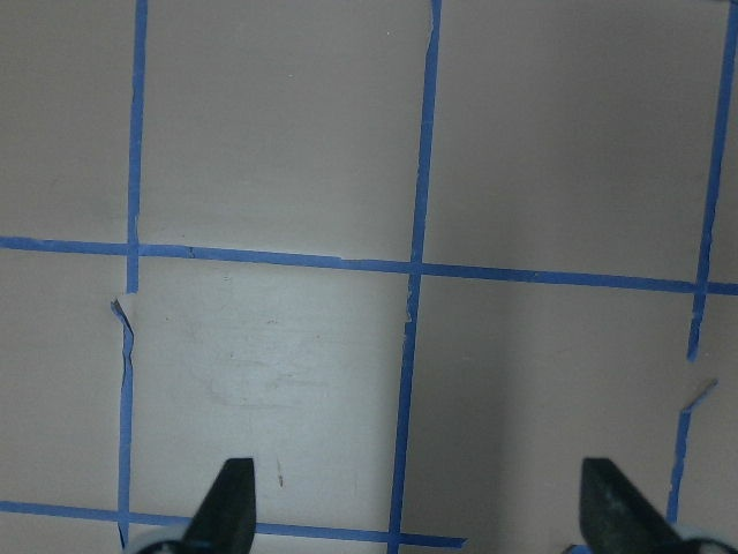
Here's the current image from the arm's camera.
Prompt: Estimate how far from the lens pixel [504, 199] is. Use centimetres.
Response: About 44.2 cm

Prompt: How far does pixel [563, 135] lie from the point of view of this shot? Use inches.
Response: About 17.2 in

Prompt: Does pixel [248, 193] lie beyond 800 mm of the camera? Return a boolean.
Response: False

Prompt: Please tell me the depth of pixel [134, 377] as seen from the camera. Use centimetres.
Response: About 45.8 cm

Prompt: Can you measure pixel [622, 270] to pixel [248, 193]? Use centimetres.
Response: About 31.8 cm

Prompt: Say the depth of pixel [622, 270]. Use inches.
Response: About 17.6 in

